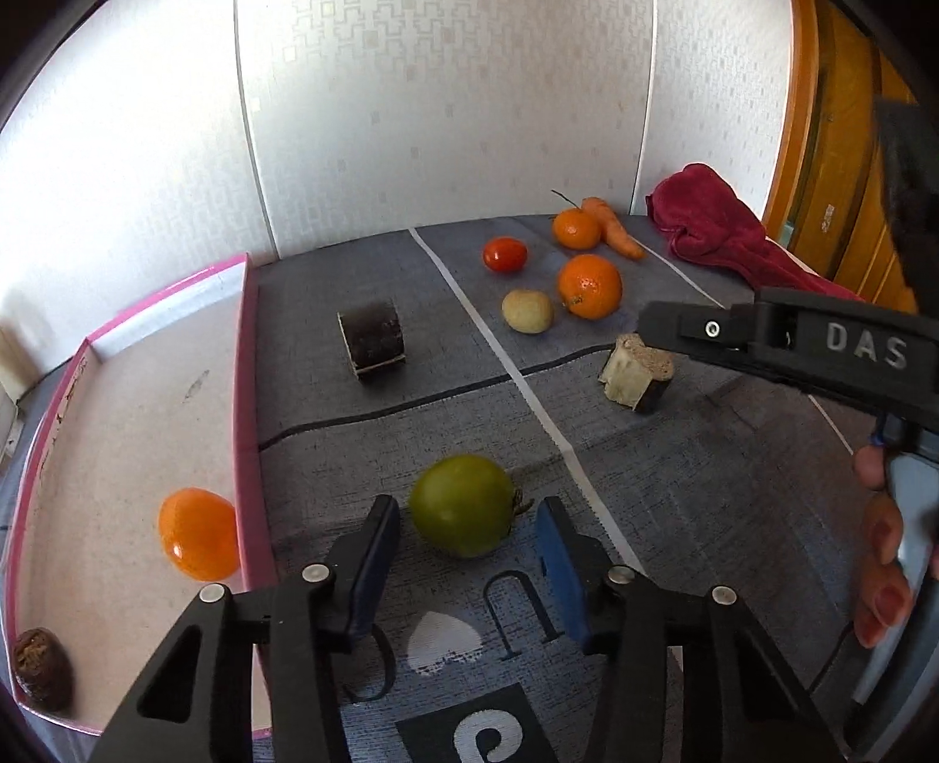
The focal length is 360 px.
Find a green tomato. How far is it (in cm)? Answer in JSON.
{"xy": [461, 505], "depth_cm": 10.0}
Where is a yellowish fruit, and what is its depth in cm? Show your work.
Position in the image: (527, 311)
Edge pixels: (501, 310), (554, 314)
Size in pixels = sqrt((554 - 501)^2 + (314 - 310)^2) = 53 px
Actual size ≈ 2.9 cm
Distance from the camera = focal length * actual size / size in pixels = 360 * 2.9 / 53 = 19.7 cm
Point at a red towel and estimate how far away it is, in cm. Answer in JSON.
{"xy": [722, 226], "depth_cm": 26.9}
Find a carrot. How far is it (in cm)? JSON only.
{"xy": [614, 226], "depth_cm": 27.0}
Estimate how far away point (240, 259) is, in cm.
22.5
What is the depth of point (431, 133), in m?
0.239
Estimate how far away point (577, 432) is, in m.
0.151
